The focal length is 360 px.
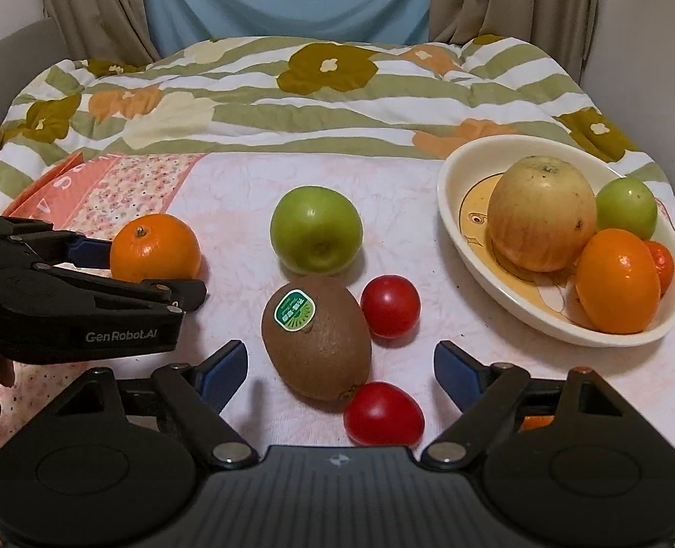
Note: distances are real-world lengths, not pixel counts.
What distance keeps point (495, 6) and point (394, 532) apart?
1272 mm

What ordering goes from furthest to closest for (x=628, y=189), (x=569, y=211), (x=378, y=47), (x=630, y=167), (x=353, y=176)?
(x=378, y=47), (x=630, y=167), (x=353, y=176), (x=628, y=189), (x=569, y=211)

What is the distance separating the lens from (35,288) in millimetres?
104

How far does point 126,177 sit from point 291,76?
2.181ft

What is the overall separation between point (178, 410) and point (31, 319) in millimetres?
69

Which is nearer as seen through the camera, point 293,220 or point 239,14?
point 293,220

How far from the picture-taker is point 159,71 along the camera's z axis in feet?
3.300

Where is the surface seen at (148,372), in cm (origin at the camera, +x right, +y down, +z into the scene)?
(-10.6, 5.7, 18.2)

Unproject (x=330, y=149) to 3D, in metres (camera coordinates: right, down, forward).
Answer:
(-0.012, -0.222, 0.625)

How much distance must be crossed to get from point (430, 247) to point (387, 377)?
96mm

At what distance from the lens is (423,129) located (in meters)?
0.676

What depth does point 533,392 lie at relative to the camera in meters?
0.082

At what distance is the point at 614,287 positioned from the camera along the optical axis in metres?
0.150

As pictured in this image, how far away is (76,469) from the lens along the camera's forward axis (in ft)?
0.143

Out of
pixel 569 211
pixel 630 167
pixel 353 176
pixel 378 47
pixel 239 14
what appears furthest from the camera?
pixel 239 14

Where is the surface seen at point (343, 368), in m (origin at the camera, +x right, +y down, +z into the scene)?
(0.002, 0.040, 0.152)

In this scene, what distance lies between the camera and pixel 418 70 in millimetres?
742

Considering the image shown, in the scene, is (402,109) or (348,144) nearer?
(348,144)

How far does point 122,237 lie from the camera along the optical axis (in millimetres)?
192

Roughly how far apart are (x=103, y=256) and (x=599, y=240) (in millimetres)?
297

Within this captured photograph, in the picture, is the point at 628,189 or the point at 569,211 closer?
the point at 569,211

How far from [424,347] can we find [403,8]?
1.432m

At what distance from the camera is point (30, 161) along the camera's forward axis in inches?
25.09
